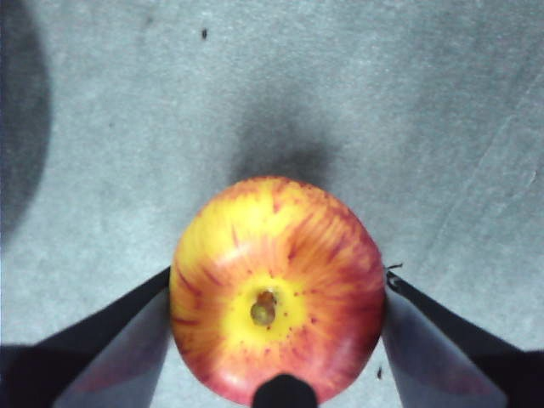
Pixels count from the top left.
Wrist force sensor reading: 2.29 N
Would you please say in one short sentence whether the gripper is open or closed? The gripper is partly open, with its fingers apart on either side of the fruit.
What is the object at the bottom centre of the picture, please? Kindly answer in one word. Apple
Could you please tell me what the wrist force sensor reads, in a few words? It reads 2.29 N.
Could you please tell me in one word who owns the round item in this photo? Unknown
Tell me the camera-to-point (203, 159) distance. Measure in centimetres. 16.7cm
